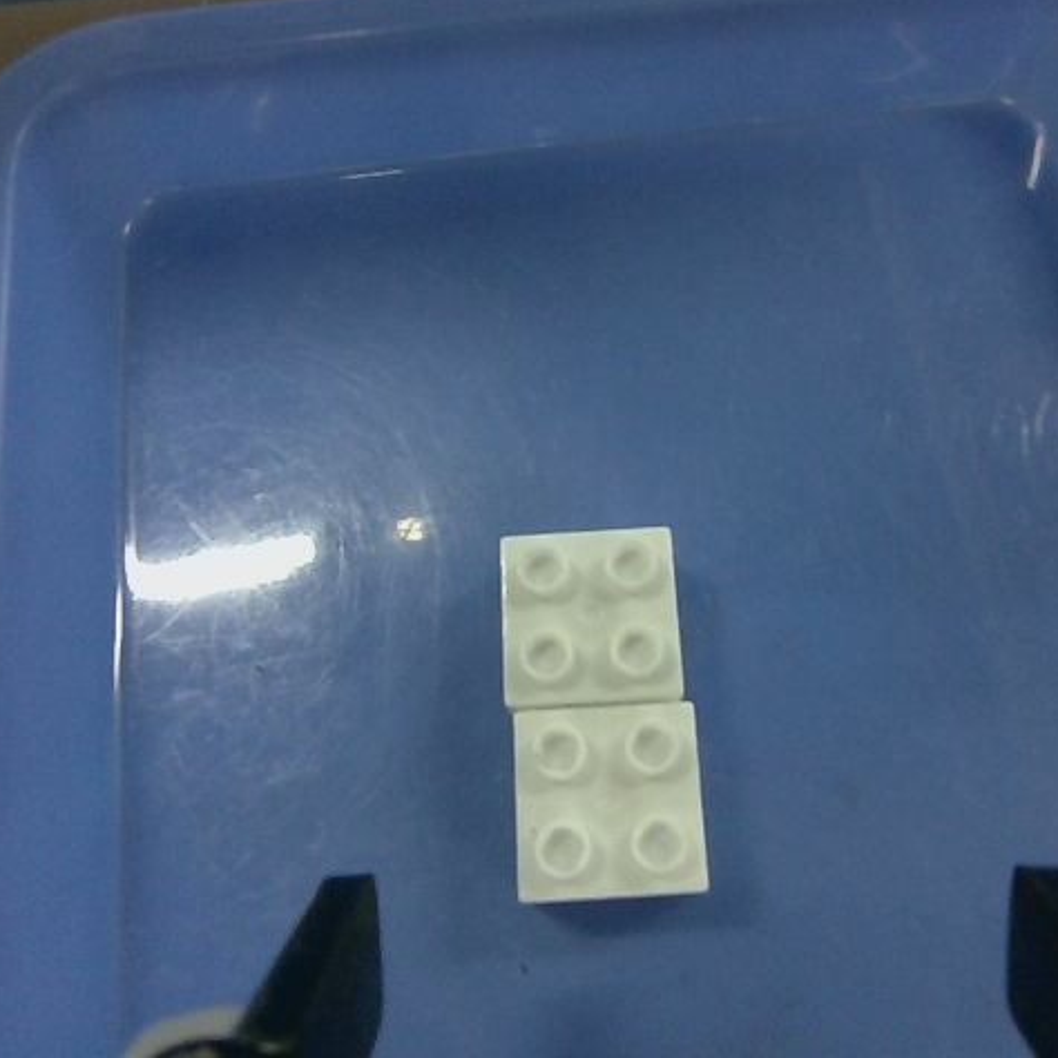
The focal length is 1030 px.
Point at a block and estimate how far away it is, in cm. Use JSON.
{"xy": [610, 777], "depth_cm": 18.0}
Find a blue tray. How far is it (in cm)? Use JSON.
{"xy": [907, 297], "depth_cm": 23.6}
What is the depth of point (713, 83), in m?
0.244
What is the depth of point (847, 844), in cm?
19.5
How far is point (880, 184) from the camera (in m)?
0.246
